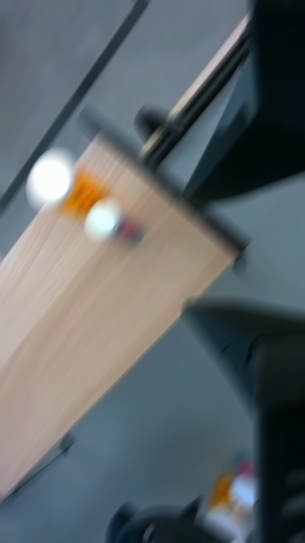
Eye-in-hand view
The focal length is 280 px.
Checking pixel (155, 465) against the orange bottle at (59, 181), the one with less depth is the orange bottle at (59, 181).
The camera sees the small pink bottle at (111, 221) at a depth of 21.1 cm.
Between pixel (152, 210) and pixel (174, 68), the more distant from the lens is pixel (174, 68).
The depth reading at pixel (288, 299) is 35.2 cm.
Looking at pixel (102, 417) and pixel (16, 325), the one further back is pixel (102, 417).
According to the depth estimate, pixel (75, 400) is 28.2 cm from the camera.
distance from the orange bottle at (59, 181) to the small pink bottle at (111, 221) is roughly 5.7 cm
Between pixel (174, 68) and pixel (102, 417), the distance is 152.2 cm.
